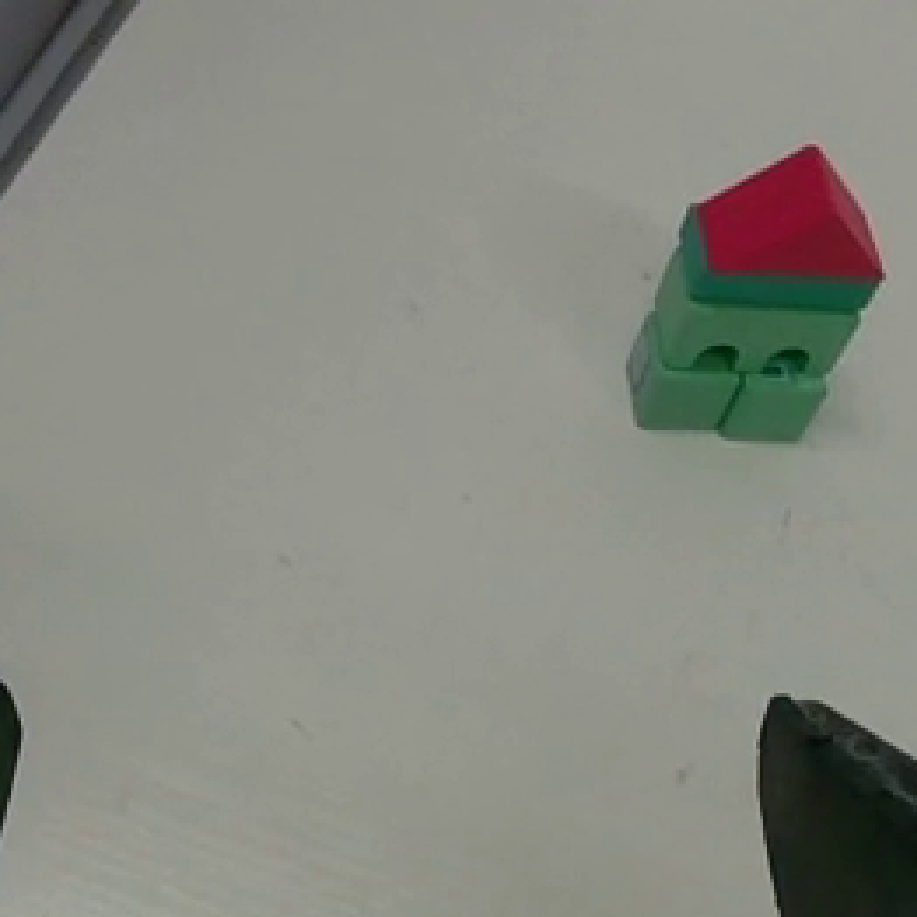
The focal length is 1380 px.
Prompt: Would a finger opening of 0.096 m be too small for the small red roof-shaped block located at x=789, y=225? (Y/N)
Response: N.

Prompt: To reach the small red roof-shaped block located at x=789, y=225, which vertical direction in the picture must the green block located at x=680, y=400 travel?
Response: up

